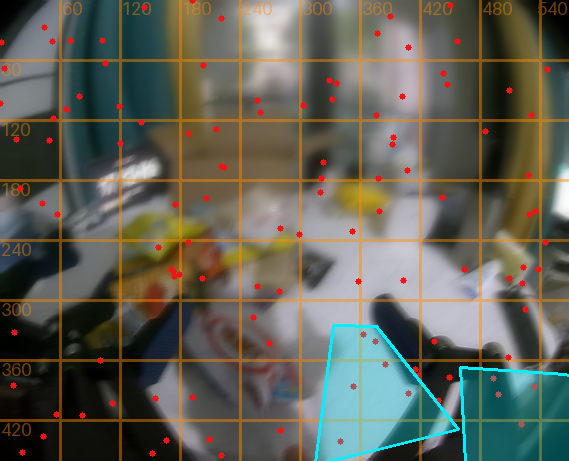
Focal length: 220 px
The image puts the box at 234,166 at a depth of 41.9 centimeters.
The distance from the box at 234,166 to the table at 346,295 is 31.5 centimeters.
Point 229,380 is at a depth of 13.3 centimeters.
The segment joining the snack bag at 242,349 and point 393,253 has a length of 31.6 centimeters.
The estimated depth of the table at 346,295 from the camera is 28.3 centimeters.
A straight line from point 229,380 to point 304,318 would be 13.8 centimeters long.
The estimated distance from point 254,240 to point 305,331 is 12.2 centimeters.
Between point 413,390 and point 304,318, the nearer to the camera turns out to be point 413,390.
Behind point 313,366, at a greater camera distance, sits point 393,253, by 16.3 centimeters.
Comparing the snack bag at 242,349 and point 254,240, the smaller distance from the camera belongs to the snack bag at 242,349.
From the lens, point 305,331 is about 23.7 centimeters away.
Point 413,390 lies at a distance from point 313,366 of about 11.5 centimeters.
